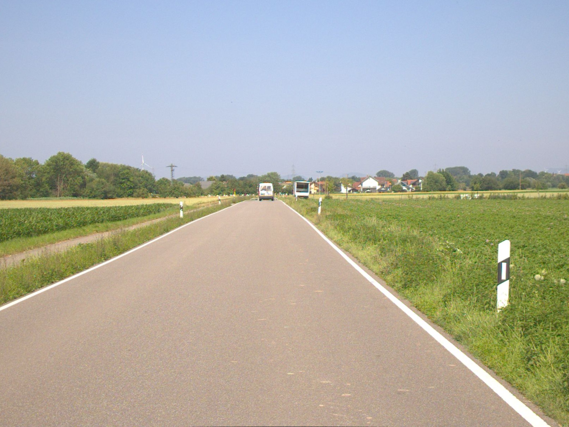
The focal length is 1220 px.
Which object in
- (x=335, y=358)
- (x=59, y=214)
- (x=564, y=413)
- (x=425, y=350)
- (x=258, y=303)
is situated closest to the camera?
(x=564, y=413)

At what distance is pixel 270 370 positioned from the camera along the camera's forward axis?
10.4 meters

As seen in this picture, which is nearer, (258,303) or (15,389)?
(15,389)

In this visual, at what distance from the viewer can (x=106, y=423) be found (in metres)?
8.14

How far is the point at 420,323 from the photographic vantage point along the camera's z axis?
1418cm

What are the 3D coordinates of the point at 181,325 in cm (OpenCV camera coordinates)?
(-117, 127, 1384)

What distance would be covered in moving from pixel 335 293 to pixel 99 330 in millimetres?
5338

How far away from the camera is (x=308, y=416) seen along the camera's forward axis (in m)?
8.29

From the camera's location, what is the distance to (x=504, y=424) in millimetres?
8164

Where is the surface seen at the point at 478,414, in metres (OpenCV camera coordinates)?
(1.34, 1.37, 8.42)

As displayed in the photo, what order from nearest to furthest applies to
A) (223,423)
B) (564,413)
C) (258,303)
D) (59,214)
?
(223,423) → (564,413) → (258,303) → (59,214)

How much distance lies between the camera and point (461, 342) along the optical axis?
12584mm

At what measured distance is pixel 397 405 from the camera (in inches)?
341

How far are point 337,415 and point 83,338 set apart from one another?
17.2 feet

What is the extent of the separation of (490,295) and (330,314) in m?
2.13

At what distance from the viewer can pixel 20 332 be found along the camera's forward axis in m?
13.8

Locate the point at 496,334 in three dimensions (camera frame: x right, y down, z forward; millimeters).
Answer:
(2109, 1197, 12135)

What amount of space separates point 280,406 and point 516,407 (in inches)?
66.1

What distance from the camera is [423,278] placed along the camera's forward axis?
1800 centimetres

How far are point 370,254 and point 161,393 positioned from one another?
736 inches

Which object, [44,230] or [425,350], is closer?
[425,350]

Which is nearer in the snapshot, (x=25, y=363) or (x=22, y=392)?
(x=22, y=392)

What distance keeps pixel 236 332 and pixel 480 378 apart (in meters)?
3.59
